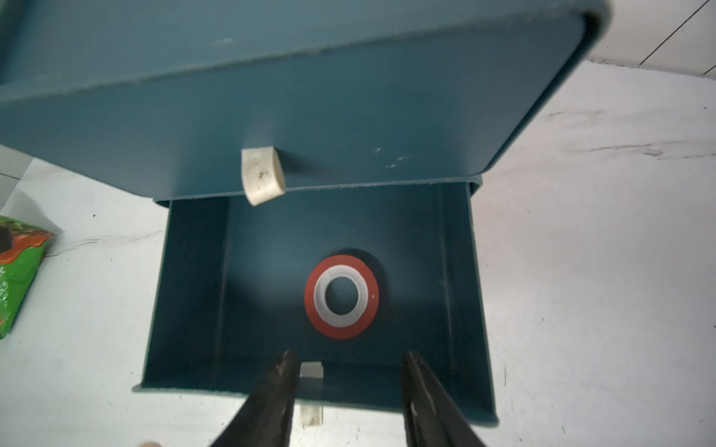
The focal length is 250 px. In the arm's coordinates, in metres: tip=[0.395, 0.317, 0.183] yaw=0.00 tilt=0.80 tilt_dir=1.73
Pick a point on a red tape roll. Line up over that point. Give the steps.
Red tape roll: at (332, 331)
Where the gripper would land: (377, 333)
Offset right in the picture ≈ -0.022 m
Offset up in the picture ≈ 0.008 m
Picture right, in the arm's axes = (cos(yaw), sin(yaw)) = (cos(0.00), sin(0.00)) = (1.000, 0.000)
Picture up, in the arm's axes = (-sin(yaw), cos(yaw)) = (0.000, 1.000)
Move = offset right × picture right + offset up × picture up = -0.022 × (1.000, 0.000) + 0.008 × (0.000, 1.000) = (-0.022, 0.008) m
Target = tip + move = (0.395, 0.317) + (-0.022, 0.008) = (0.373, 0.325) m
Distance to move = √((-0.022)² + 0.008²) = 0.023 m
Already lined up (within 0.02 m)? 0.023 ≥ 0.02, so no
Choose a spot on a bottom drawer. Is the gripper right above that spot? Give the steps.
Bottom drawer: at (242, 253)
Where the gripper would land: (377, 333)
Offset right in the picture ≈ -0.090 m
Offset up in the picture ≈ 0.055 m
Picture right, in the arm's axes = (cos(yaw), sin(yaw)) = (cos(0.00), sin(0.00)) = (1.000, 0.000)
Picture up, in the arm's axes = (-sin(yaw), cos(yaw)) = (0.000, 1.000)
Move = offset right × picture right + offset up × picture up = -0.090 × (1.000, 0.000) + 0.055 × (0.000, 1.000) = (-0.090, 0.055) m
Target = tip + move = (0.395, 0.317) + (-0.090, 0.055) = (0.305, 0.372) m
Distance to move = √((-0.090)² + 0.055²) = 0.105 m
Lined up (within 0.02 m)? 0.105 ≥ 0.02, so no
